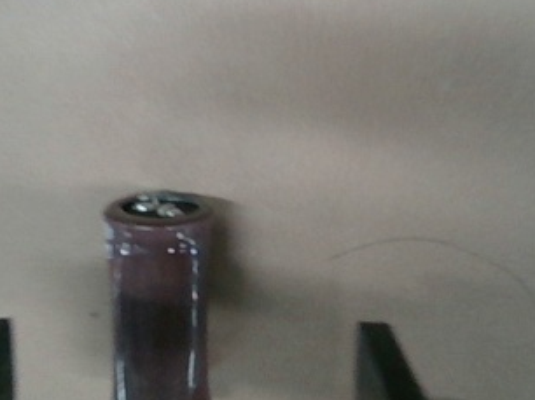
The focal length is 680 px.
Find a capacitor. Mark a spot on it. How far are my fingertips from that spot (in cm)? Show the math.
Where the fingertips would meet: pixel (183, 366), depth ~ 16.4 cm
Capacitor: pixel (161, 313), depth ~ 17.6 cm
Ahead = object depth - fingertip depth = 17.6 - 16.4 = 1.2 cm
Right of the fingertips ~ -0.6 cm
Down from the fingertips ~ -0.9 cm
Total distance = sqrt(ahead**2 + right**2 + down**2) = sqrt(1.2**2 + (-0.6)**2 + (-0.9)**2) = 1.6 cm
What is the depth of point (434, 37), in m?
0.18
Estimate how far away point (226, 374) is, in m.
0.21
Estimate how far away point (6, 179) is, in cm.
20.6
